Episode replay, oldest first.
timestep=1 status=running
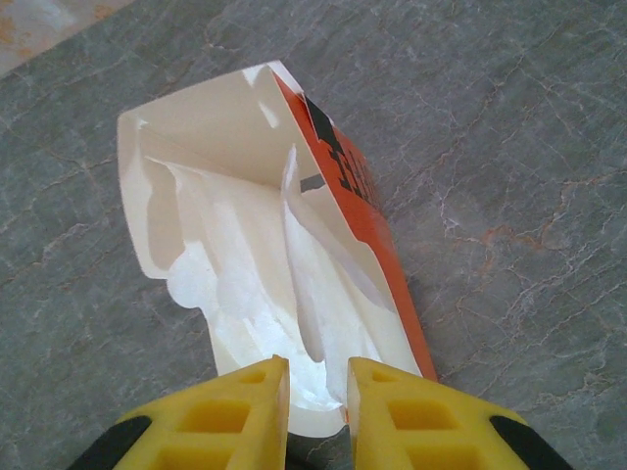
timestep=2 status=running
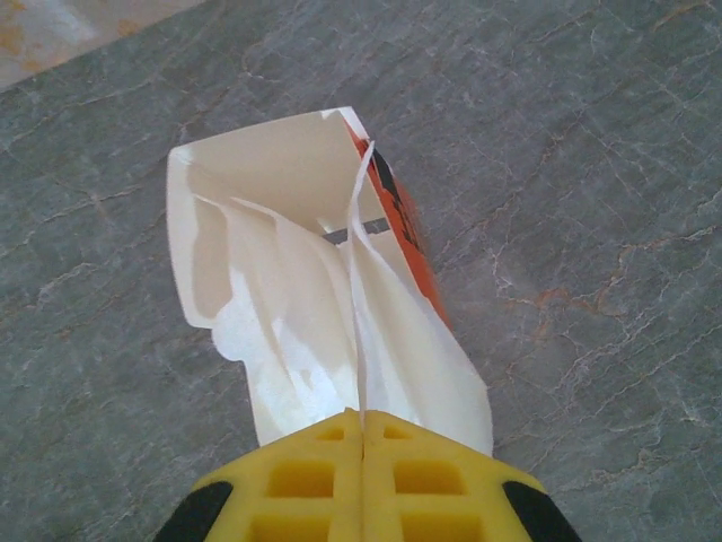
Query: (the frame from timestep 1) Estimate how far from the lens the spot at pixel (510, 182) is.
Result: 8.2 inches
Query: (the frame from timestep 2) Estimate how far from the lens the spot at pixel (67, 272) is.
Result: 10.3 inches
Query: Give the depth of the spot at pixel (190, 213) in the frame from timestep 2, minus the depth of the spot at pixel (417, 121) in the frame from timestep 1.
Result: -4.0 inches
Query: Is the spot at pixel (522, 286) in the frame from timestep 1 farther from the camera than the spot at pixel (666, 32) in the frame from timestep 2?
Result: No
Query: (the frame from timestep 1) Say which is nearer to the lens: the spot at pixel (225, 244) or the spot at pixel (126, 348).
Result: The spot at pixel (225, 244)
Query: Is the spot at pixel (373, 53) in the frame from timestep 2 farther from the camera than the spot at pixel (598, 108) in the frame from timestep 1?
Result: Yes
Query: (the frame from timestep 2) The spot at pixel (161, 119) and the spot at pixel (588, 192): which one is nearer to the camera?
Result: The spot at pixel (588, 192)
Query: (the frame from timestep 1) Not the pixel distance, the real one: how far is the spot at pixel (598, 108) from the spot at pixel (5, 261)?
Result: 15.2 inches
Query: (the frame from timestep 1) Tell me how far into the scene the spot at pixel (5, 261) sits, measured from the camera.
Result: 10.5 inches
